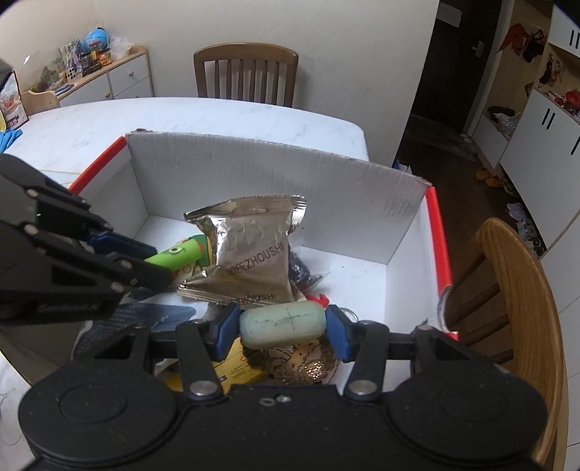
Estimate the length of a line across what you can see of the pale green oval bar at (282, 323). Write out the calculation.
Physical size: about 2.1 cm
Opposite edges: (279, 304), (286, 345)
Size in pixels = sqrt((286 - 279)^2 + (345 - 304)^2) = 42 px
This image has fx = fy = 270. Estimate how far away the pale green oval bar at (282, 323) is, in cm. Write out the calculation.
Distance = focal length * physical size / size in pixels = 270 * 2.1 / 42 = 13.5 cm
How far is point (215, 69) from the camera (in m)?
0.97
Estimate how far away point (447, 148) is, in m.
2.02
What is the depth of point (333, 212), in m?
0.23
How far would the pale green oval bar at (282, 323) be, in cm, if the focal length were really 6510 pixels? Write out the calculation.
Distance = focal length * physical size / size in pixels = 6510 * 2.1 / 42 = 325.5 cm
